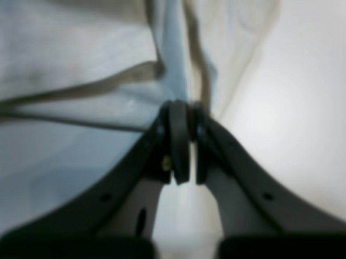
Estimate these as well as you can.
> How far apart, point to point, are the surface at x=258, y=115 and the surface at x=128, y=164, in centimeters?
9.0 cm.
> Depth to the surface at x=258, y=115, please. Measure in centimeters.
12.5 cm.
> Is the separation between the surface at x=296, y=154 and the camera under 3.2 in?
No.
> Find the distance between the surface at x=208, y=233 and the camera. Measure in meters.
0.151 m.
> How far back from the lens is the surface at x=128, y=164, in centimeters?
7.6 cm.
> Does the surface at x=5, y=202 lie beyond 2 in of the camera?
Yes.
